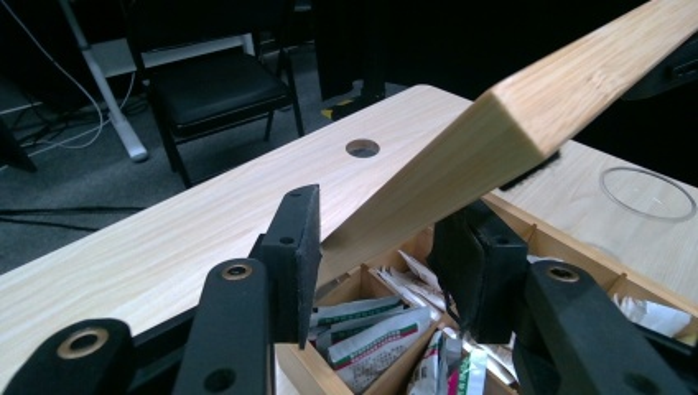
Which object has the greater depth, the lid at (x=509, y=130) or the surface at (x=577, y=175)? surface at (x=577, y=175)
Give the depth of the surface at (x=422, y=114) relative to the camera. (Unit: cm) 60.1
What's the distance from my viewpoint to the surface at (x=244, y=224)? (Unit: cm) 40.8
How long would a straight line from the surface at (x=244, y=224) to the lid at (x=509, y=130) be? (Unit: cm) 38.7
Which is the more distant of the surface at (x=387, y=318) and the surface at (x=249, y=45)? surface at (x=249, y=45)
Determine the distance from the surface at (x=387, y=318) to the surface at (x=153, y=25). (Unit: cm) 97.9
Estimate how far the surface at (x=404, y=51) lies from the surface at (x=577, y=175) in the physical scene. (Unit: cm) 120.5
